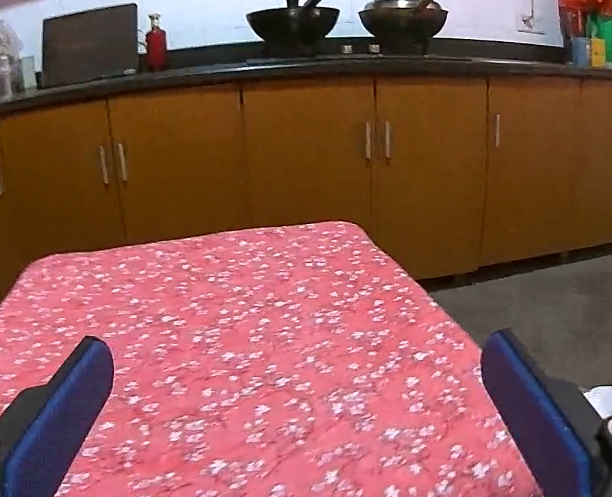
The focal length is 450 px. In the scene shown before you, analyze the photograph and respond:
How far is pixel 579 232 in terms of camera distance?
1498 millimetres

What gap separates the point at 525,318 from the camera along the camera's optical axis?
128.3cm

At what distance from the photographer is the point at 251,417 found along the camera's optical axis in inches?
13.42

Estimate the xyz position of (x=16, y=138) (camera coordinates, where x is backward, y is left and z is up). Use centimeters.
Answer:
(-108.2, 85.2, 30.7)

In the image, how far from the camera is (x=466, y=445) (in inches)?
11.59

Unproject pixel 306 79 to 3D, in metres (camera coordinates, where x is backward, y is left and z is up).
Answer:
(-1.160, -0.003, 0.461)

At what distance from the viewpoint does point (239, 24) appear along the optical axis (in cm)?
156.4

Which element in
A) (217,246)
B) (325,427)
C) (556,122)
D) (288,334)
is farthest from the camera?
(556,122)

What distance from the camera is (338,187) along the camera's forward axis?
4.230 ft

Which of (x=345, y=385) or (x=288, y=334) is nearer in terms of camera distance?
(x=345, y=385)

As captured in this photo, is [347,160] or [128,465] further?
[347,160]

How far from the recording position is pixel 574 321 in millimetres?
1220

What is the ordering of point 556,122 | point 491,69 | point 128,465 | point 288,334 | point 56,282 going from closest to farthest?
point 128,465 < point 288,334 < point 56,282 < point 491,69 < point 556,122

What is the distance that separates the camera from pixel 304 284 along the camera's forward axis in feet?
1.807

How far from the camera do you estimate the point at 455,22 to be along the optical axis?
1.668m

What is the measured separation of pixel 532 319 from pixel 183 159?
1.161 m

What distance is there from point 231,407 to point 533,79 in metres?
1.380

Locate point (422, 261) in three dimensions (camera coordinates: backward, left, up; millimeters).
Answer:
(-1433, -382, -47)

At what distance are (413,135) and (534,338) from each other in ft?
2.322

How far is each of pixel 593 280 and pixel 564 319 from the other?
338 millimetres

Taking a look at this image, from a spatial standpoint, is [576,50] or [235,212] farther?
[576,50]

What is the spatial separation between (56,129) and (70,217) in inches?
10.39

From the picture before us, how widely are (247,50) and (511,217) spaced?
116.4cm
